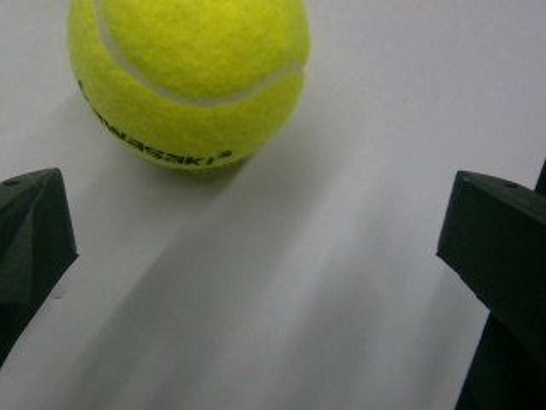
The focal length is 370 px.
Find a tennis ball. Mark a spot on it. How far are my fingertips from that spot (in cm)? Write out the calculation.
Where the fingertips would meet: at (255, 189), depth ≈ 10.8 cm
Tennis ball: at (186, 65), depth ≈ 7.9 cm
Ahead = object depth − fingertip depth = 7.9 − 10.8 = -2.9 cm
Right of the fingertips ≈ -1.6 cm
Down from the fingertips ≈ -2.5 cm
Distance = √(ahead² + right² + down²) = √((-2.9)² + (-1.6)² + (-2.5)²) = 4.1 cm
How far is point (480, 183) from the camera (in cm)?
7.9
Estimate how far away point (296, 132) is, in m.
0.14
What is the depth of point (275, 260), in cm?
11.8
